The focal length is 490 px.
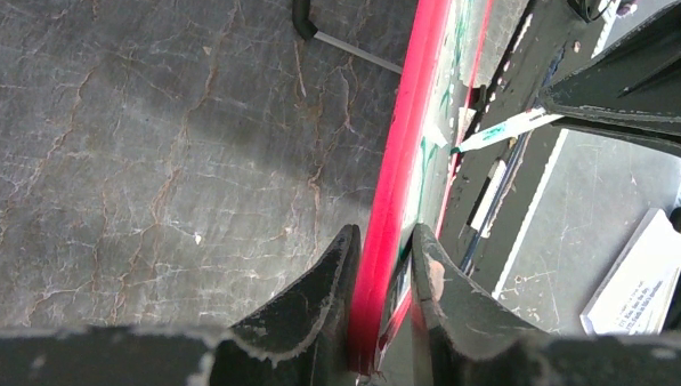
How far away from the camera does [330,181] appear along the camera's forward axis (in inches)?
13.42

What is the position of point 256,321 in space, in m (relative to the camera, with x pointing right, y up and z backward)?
(-0.014, -0.021, -0.084)

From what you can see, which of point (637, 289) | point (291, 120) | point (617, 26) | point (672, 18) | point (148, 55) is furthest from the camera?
point (637, 289)

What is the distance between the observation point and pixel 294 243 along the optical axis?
0.33 metres

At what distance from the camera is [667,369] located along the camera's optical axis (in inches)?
1.22

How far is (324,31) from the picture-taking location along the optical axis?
12.61 inches

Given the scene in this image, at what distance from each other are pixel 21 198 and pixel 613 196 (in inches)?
23.55

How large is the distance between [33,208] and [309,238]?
0.16 m

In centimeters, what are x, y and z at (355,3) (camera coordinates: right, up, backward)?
(1.0, 12.8, -33.0)

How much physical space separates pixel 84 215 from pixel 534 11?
1.322 feet

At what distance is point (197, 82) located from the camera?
0.920 feet

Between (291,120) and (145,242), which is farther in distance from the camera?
(291,120)

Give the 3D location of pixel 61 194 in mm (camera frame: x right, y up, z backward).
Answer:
(-134, 0, -252)

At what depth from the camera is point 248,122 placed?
300mm

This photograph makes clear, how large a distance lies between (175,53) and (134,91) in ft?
0.10

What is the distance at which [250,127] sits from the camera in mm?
302

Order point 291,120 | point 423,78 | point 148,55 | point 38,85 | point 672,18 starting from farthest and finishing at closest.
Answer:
point 291,120, point 148,55, point 38,85, point 672,18, point 423,78

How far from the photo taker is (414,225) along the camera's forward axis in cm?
12.9

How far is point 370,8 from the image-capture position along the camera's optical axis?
337 mm

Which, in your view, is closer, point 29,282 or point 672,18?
point 672,18

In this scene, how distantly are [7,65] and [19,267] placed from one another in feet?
0.31

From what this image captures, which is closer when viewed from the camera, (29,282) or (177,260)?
(29,282)

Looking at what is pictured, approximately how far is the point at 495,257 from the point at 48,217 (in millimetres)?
357
